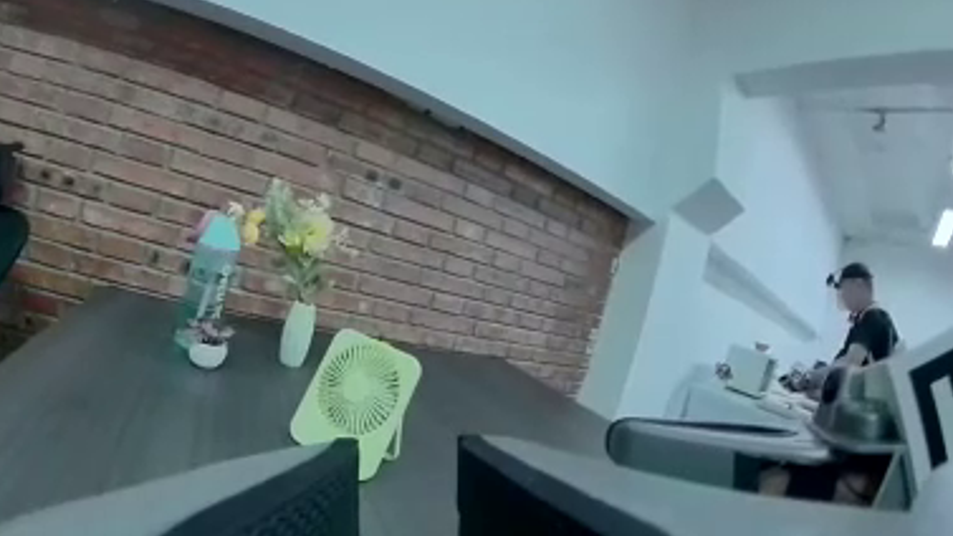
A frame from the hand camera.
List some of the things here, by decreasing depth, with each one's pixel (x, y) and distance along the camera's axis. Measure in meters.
- white flower vase: [299, 324]; 0.705 m
- yellow flower bouquet: [302, 233]; 0.697 m
- teal water bottle: [216, 254]; 0.618 m
- green portable fan: [362, 388]; 0.469 m

